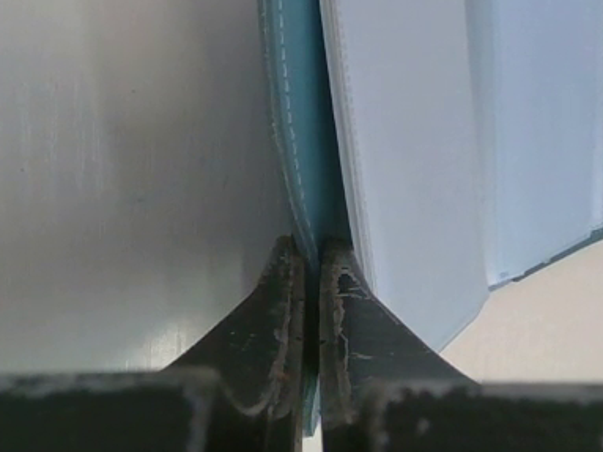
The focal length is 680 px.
the spot at pixel x=495, y=32 camera depth:
7in
the spot at pixel x=126, y=197 camera depth:
5in
the spot at pixel x=512, y=68 camera depth:
7in
the spot at pixel x=183, y=251 camera depth:
6in
the spot at pixel x=57, y=192 camera depth:
5in
the spot at pixel x=359, y=333 camera depth:
4in
